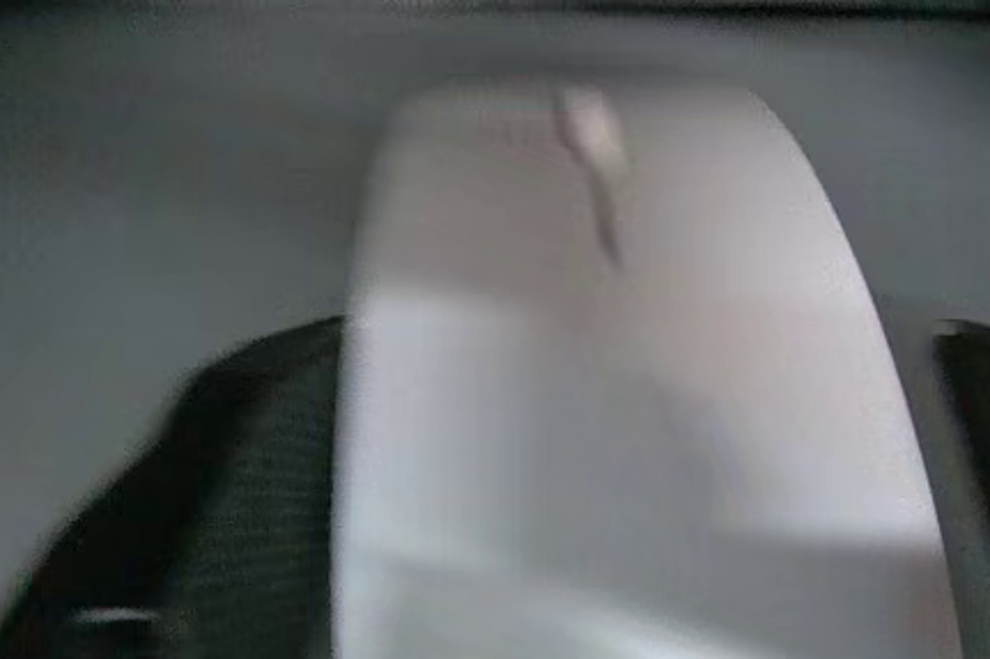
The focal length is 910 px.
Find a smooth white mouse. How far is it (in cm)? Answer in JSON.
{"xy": [644, 572], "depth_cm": 7.3}
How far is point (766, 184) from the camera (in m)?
0.104
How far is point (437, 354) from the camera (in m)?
0.087
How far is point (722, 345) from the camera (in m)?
0.089
